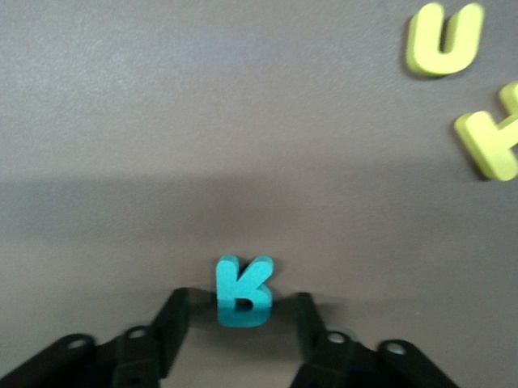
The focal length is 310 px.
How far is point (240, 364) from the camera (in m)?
0.16
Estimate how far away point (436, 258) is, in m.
0.14
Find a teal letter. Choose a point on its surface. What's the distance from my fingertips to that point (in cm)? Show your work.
Where the fingertips would meet: at (241, 315), depth: about 16.4 cm
Teal letter: at (248, 287), depth: about 14.2 cm
Forward = object depth - fingertip depth = 14.2 - 16.4 = -2.2 cm
Right of the fingertips: about 0.5 cm
Down from the fingertips: about -2.2 cm
Straight-line distance = sqrt(forward^2 + right^2 + down^2) = sqrt((-2.2)^2 + 0.5^2 + (-2.2)^2) = 3.2 cm
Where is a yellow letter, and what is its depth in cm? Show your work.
Pixel: (425, 58)
Edge pixels: (408, 39), (479, 39)
Span in the image = 479 - 408 = 71 px
Real span: about 2.5 cm
Depth = focal length * real span / span in the image = 310 * 2.5 / 71 = 10.9 cm
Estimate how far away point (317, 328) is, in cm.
12.2
